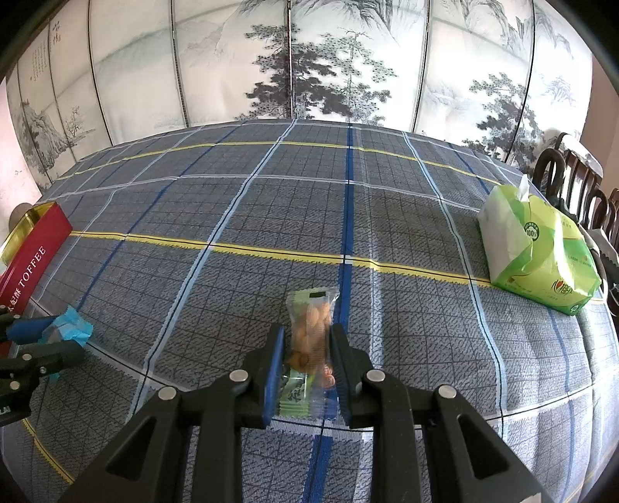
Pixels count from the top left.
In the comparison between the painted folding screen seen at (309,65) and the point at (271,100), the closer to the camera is the painted folding screen seen at (309,65).
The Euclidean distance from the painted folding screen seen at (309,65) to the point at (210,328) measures 896 mm.
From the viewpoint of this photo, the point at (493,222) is 162 mm away.
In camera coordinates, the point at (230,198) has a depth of 220 mm.
